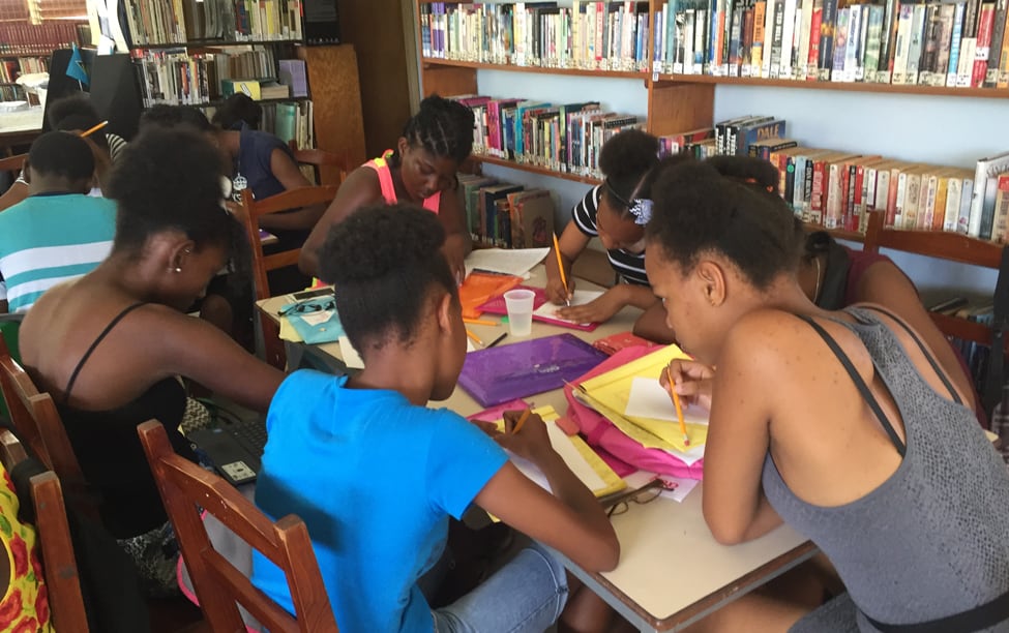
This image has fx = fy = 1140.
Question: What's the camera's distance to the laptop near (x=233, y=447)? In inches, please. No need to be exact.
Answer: About 83 inches.

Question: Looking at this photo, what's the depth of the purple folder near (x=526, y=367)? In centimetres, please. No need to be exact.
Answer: Estimated at 221 centimetres.

